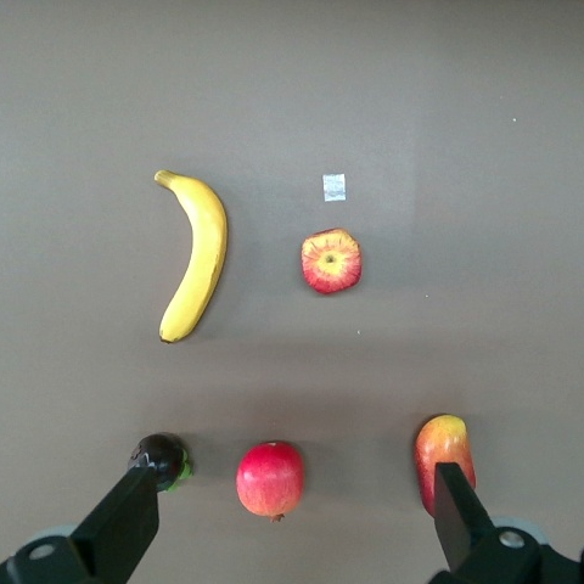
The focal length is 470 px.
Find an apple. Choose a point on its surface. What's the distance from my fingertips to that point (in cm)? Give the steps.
Where the fingertips would meet: at (299, 475), depth ≈ 16.4 cm
Apple: at (331, 262), depth ≈ 48.3 cm
Forward = object depth - fingertip depth = 48.3 - 16.4 = 31.9 cm
Right of the fingertips ≈ 1.3 cm
Down from the fingertips ≈ -9.8 cm
Distance = sqrt(forward^2 + right^2 + down^2) = sqrt(31.9^2 + 1.3^2 + (-9.8)^2) = 33.4 cm
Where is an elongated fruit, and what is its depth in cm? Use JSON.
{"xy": [205, 209], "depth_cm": 50.6}
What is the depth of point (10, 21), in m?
0.512
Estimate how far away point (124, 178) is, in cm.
53.1
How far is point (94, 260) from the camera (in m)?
0.541
